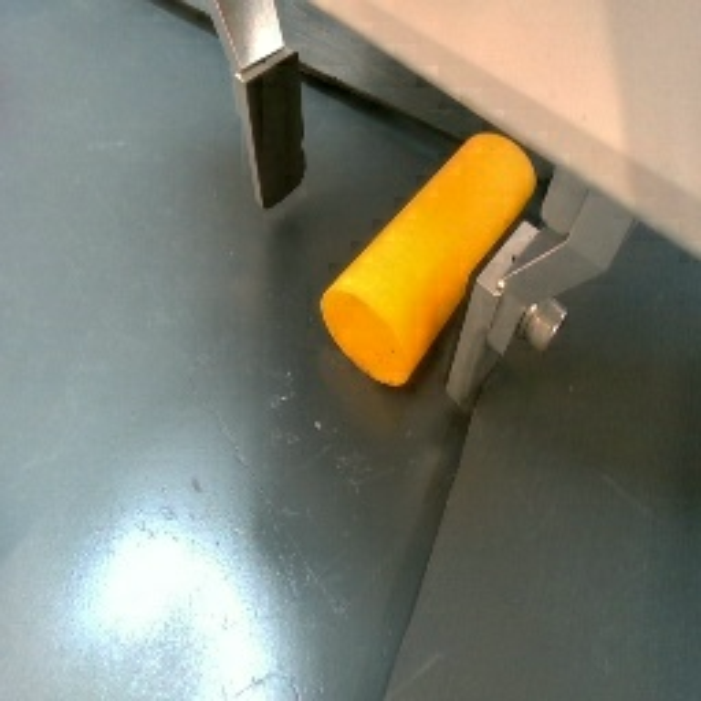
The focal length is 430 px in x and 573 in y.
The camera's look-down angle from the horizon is 51 deg.
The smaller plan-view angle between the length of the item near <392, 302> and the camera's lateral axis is 49 deg.
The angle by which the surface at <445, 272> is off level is 31 deg.
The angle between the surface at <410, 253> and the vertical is 88 deg.
